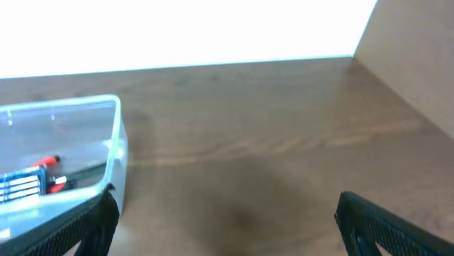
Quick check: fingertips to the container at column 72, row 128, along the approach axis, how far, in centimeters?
29.4 centimeters.
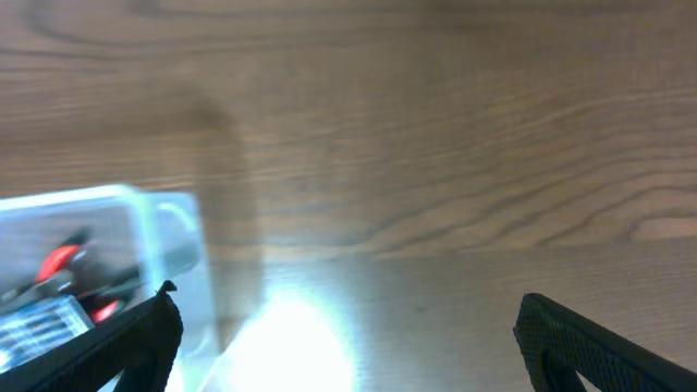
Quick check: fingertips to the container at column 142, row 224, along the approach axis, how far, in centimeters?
21.4 centimeters.
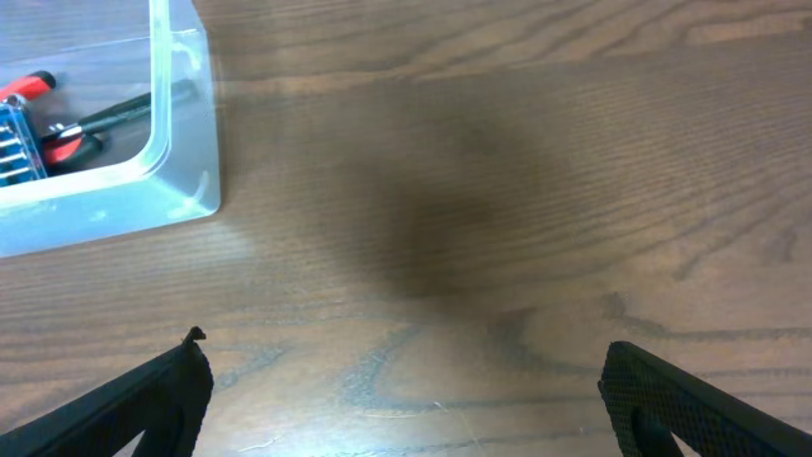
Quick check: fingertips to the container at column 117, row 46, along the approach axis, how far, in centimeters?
27.9 centimeters.
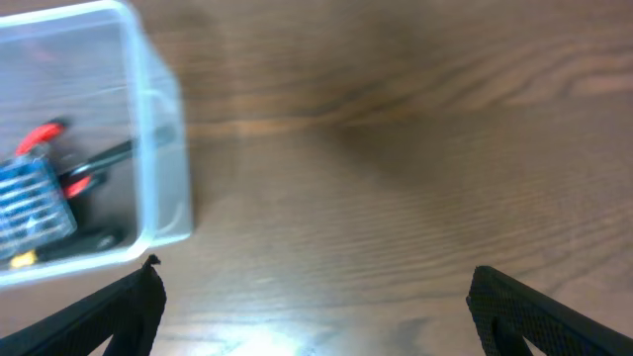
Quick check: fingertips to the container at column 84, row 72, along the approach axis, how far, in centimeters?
26.9 centimeters.
